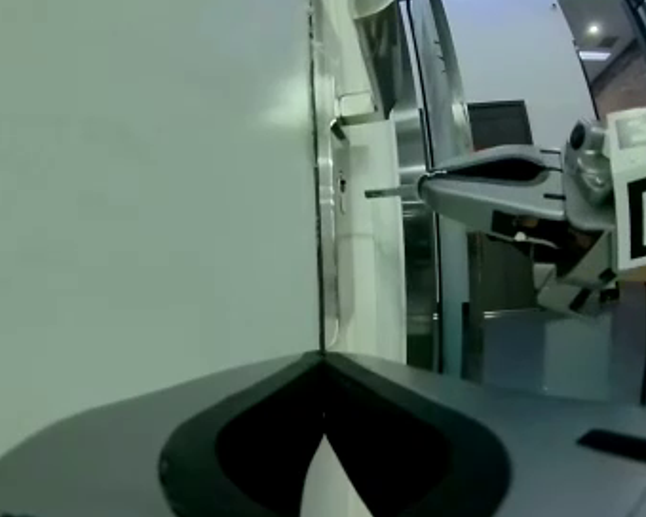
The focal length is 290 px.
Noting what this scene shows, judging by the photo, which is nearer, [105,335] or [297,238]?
[105,335]

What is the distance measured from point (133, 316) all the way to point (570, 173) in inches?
9.96

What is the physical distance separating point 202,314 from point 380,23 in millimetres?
163

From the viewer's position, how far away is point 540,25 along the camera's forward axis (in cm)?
242.0

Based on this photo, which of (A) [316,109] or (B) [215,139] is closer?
(B) [215,139]

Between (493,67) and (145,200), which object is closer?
(145,200)

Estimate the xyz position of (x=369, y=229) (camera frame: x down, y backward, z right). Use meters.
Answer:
(-0.030, -0.292, 0.048)

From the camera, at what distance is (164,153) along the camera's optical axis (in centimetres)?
8.1

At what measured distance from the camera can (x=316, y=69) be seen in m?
0.209

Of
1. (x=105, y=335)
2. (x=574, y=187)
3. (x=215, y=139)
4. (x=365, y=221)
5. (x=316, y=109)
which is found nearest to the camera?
(x=105, y=335)

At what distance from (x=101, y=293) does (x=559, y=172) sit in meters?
0.256

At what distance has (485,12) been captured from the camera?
8.574 feet

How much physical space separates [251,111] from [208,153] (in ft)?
0.145

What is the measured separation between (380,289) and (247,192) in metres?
0.213

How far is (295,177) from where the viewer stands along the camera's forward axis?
181mm

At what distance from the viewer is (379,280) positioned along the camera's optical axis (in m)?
0.303

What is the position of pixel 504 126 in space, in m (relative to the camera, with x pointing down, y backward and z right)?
(-1.467, -2.784, 2.144)

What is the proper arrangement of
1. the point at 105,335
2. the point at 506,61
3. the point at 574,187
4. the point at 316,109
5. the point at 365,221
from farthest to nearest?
the point at 506,61 → the point at 365,221 → the point at 316,109 → the point at 574,187 → the point at 105,335

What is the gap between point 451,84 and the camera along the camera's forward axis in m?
0.548

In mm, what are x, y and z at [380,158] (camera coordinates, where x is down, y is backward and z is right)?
(-115, -317, 69)

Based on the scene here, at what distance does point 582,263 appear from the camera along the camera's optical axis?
5.69 inches

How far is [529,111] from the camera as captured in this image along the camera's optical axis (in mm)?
2661

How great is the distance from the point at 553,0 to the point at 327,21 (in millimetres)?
4903
